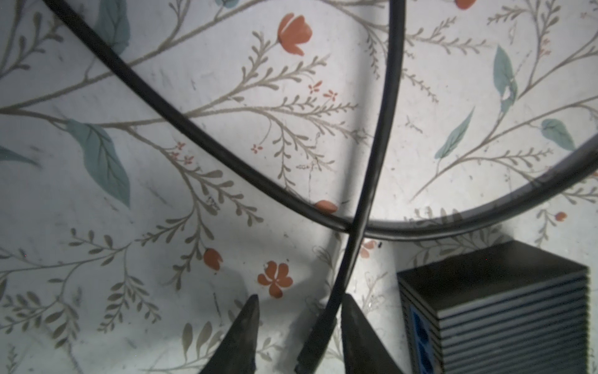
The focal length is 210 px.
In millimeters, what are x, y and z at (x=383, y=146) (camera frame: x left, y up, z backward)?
(-37, 16, -92)

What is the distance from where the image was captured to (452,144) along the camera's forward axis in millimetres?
103

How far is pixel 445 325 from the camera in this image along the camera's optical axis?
0.081 meters

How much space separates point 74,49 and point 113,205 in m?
0.062

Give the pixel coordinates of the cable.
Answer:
(344, 268)

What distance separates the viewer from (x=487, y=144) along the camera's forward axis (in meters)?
0.104

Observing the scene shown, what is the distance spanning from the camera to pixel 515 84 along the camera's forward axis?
102mm

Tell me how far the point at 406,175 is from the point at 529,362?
0.281ft

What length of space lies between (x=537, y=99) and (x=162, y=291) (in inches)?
7.97

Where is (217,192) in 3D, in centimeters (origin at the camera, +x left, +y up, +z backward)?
(3.8, -0.2, -9.7)

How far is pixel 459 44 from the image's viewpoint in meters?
0.098

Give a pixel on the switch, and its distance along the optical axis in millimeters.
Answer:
(494, 307), 82 millimeters

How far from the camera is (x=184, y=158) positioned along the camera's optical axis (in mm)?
94

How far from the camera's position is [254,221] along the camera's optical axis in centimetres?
9.9

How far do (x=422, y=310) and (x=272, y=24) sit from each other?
0.132 m

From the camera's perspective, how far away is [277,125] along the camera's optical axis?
96 millimetres
